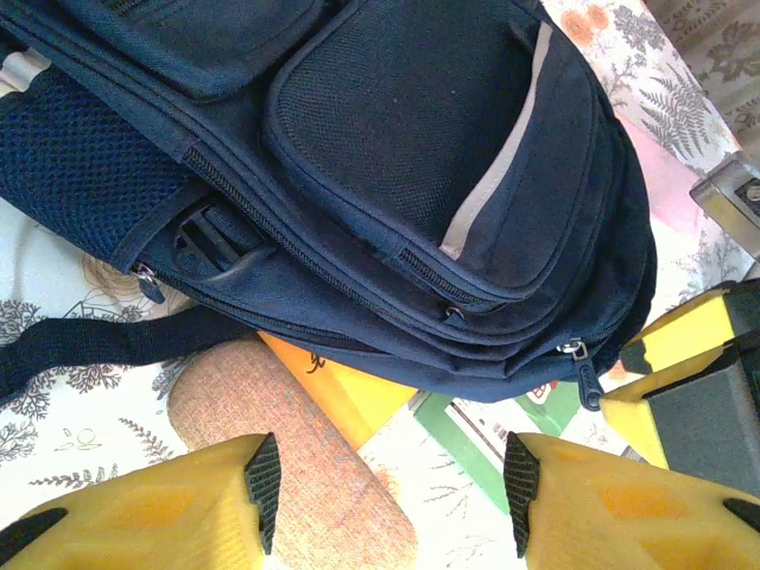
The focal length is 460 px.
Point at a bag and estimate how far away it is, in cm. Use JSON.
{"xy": [392, 156], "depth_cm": 21.3}
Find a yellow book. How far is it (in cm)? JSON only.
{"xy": [339, 392], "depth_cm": 26.5}
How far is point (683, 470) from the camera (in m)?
0.19
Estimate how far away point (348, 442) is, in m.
0.24
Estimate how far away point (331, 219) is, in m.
0.19
